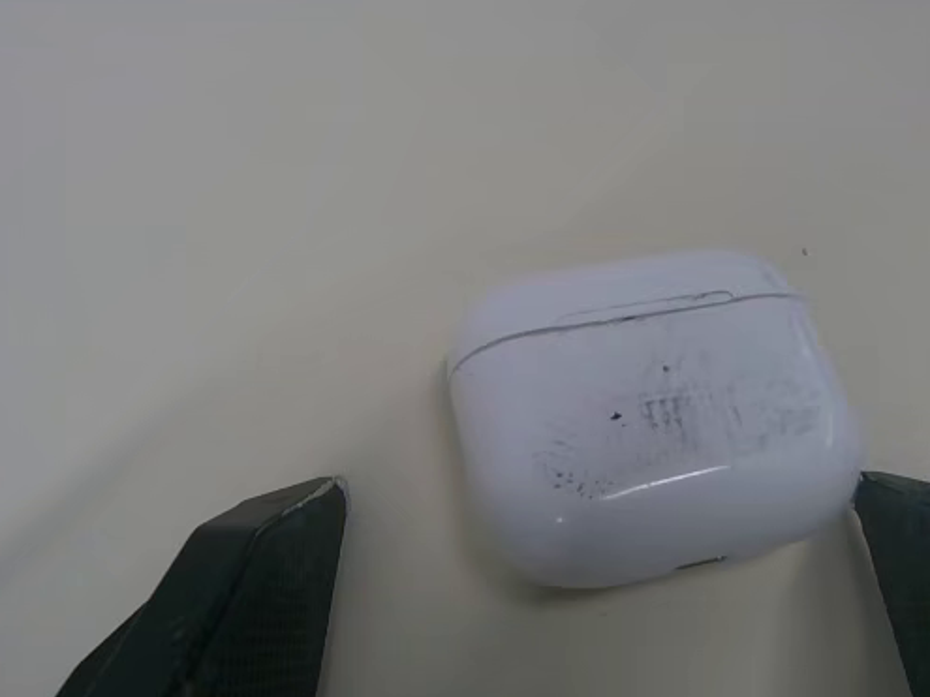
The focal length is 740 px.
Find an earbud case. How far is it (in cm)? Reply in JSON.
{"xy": [652, 419], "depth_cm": 8.5}
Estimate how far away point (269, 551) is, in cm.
7.4
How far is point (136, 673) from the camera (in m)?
0.059
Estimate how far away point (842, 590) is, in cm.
10.2
